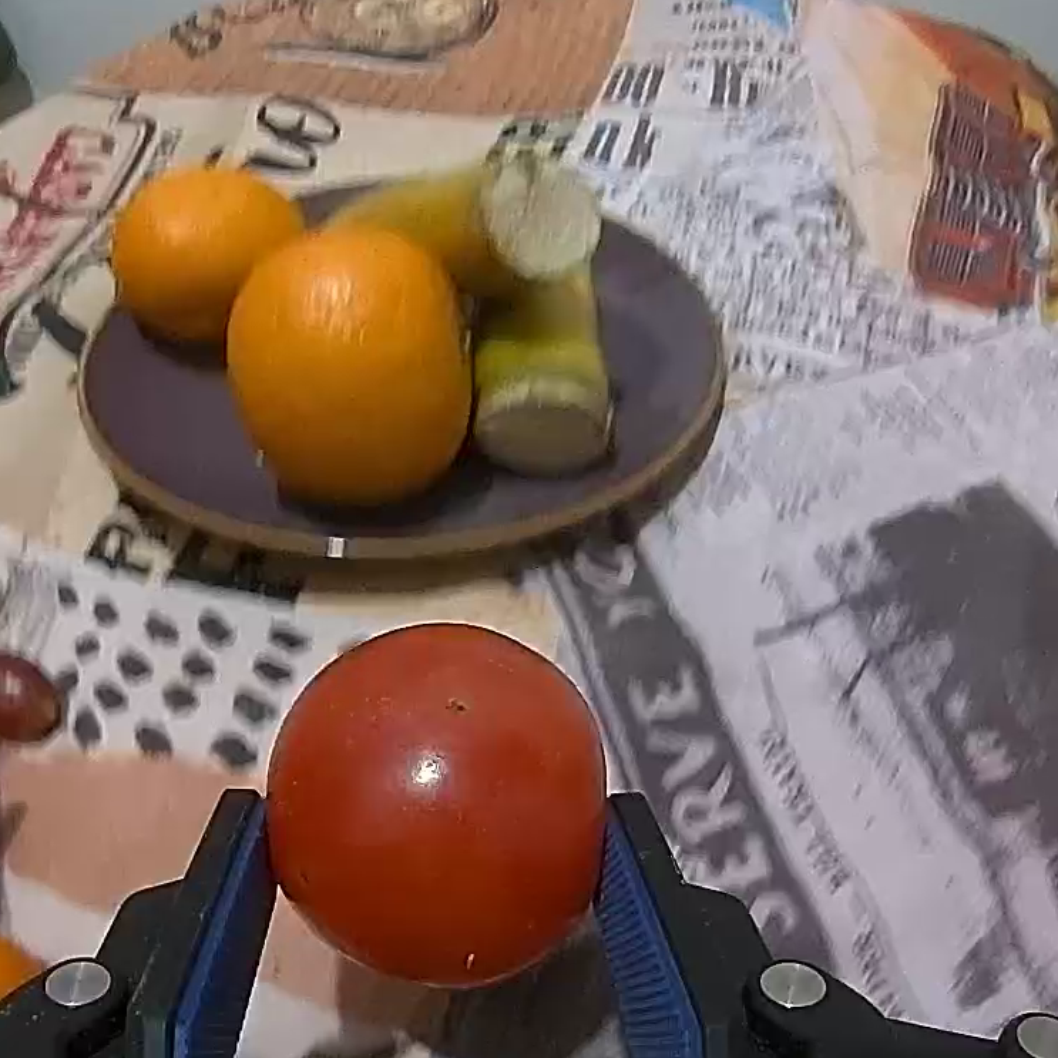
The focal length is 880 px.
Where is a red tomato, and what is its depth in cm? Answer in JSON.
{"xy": [439, 795], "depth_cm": 10.0}
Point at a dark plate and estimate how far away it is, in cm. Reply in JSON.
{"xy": [163, 416], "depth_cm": 24.4}
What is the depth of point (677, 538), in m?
0.21
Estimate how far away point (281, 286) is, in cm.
19.1
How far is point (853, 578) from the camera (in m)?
0.20
